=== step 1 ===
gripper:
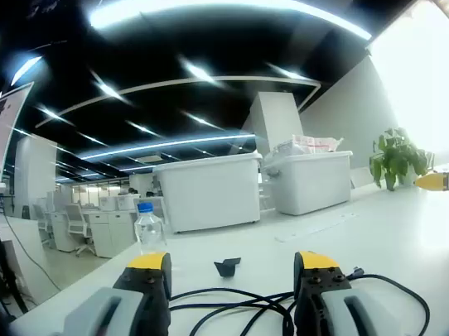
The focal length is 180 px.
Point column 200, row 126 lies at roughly 15ft from the camera.
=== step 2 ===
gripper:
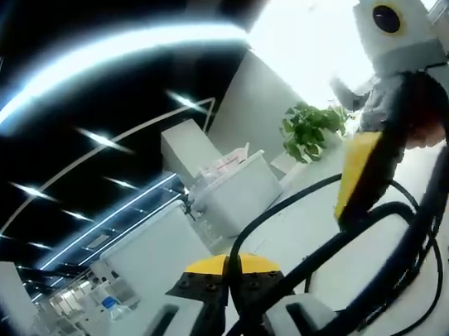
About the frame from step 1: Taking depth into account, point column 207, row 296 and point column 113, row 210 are 9ft apart.
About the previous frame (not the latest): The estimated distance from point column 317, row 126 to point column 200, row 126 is 10ft.
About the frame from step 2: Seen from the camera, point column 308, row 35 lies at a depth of 5ft.
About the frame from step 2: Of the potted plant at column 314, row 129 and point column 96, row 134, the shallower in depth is the potted plant at column 314, row 129.
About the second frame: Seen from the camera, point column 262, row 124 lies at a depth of 10ft.
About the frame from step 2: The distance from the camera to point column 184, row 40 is 6ft.
